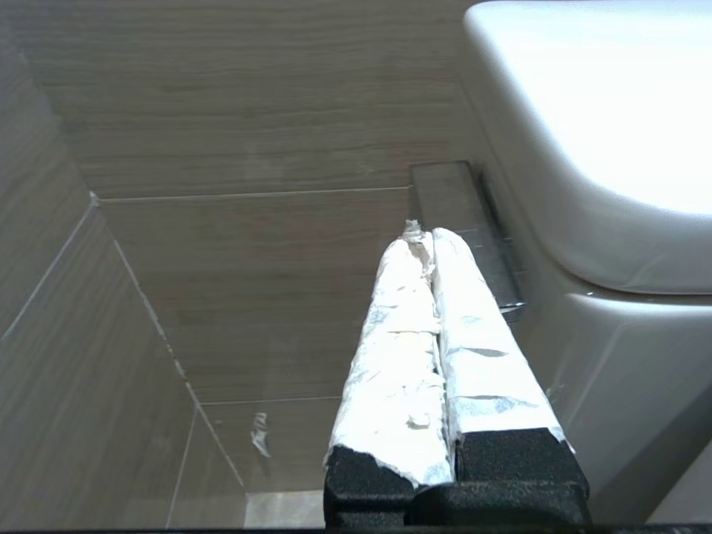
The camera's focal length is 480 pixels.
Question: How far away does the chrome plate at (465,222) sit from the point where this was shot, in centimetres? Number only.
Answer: 19

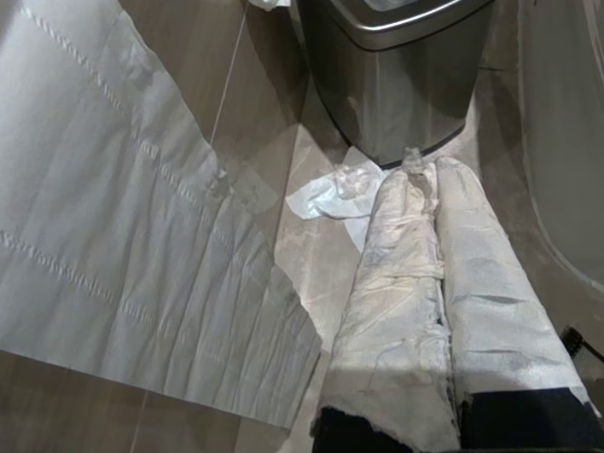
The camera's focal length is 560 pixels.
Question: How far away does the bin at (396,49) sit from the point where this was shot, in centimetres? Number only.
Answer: 60

